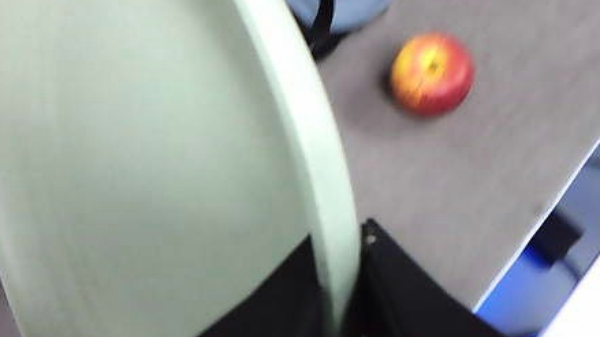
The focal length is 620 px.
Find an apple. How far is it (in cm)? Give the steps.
Location: (433, 67)
Endpoints: (413, 112), (451, 35)
Size in pixels = sqrt((451 - 413)^2 + (112 - 35)^2) = 86 px
Actual size ≈ 7.5 cm
Distance from the camera = focal length * actual size / size in pixels = 620 * 7.5 / 86 = 54.1 cm
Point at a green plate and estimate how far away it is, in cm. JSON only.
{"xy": [156, 154], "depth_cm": 18.2}
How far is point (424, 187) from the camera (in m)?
0.533
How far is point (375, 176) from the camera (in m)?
0.535
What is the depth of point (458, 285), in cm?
49.3
